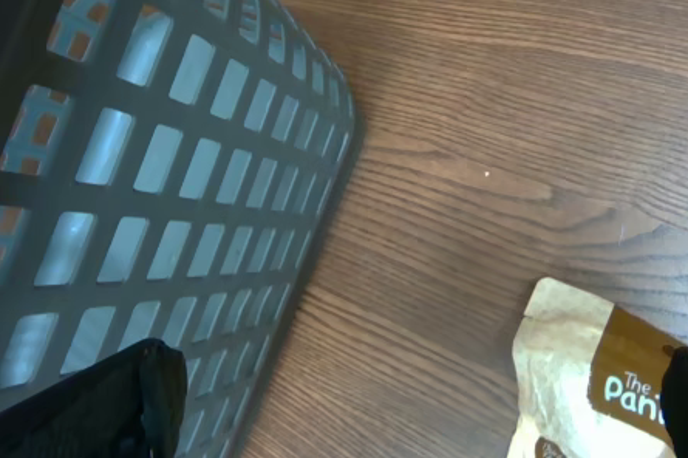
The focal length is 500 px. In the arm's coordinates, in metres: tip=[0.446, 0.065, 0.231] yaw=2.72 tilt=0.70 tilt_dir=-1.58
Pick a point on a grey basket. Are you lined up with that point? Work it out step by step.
Grey basket: at (144, 124)
Where the gripper would land if lowered straight down: (532, 313)
Offset right in the picture ≈ -0.113 m
Offset up in the picture ≈ 0.070 m
Picture right, in the arm's axes = (cos(yaw), sin(yaw)) = (cos(2.72), sin(2.72)) = (-0.912, 0.409)
Picture up, in the arm's axes = (-sin(yaw), cos(yaw)) = (-0.409, -0.912)
Move = offset right × picture right + offset up × picture up = -0.113 × (-0.912, 0.409) + 0.070 × (-0.409, -0.912) = (0.074, -0.110) m
Target = tip + move = (0.446, 0.065) + (0.074, -0.110) = (0.520, -0.045) m
Distance to move = √(0.074² + (-0.110)²) = 0.133 m
Lined up (within 0.02 m)? 0.133 ≥ 0.02, so no
